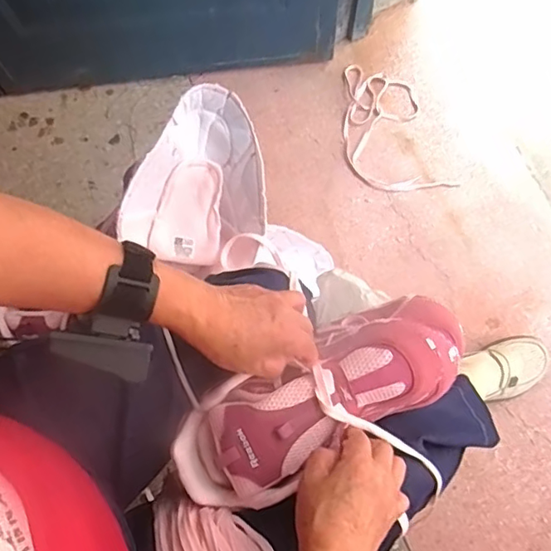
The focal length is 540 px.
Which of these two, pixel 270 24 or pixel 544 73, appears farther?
pixel 544 73

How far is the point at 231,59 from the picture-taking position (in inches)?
40.85

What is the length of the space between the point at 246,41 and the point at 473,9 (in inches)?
22.00

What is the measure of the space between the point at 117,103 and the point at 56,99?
122mm

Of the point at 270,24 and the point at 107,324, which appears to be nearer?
the point at 107,324

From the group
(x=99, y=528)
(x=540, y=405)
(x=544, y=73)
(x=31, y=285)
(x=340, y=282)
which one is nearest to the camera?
(x=31, y=285)

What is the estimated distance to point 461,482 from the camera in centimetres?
87.0

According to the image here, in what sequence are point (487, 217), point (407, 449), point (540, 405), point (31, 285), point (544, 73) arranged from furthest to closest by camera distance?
point (544, 73), point (487, 217), point (540, 405), point (407, 449), point (31, 285)

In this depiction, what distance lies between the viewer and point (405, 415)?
1.872 ft

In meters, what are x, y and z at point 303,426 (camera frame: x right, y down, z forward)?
(0.023, 0.128, 0.460)

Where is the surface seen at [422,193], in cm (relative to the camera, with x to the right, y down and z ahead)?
(27.5, -15.2, 101.4)

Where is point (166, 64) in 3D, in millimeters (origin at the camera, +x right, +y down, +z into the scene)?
(-206, -399, 1027)

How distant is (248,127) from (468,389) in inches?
16.89

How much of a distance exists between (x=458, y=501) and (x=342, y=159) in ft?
2.050

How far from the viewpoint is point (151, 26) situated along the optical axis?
0.931 metres

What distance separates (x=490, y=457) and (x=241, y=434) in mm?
587

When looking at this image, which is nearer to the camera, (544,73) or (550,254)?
(550,254)

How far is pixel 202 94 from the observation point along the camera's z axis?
1.993 feet

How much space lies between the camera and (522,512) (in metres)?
0.864

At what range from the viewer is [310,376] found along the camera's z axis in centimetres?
47.0

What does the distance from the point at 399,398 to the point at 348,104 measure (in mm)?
737

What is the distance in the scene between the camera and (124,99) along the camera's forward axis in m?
1.057

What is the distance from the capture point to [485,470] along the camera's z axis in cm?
87.6
